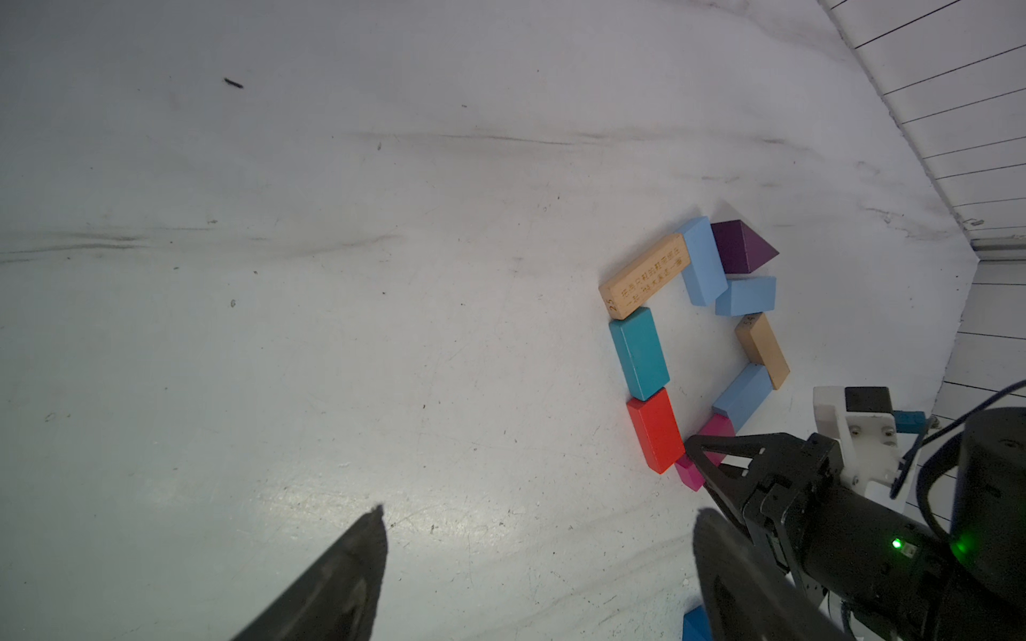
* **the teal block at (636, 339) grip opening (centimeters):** 3.3
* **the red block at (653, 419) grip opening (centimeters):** 3.4
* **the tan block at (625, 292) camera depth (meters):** 0.252
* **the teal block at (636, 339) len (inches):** 2.4
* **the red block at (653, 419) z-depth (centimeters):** 27.8
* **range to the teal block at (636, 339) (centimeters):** 26.0
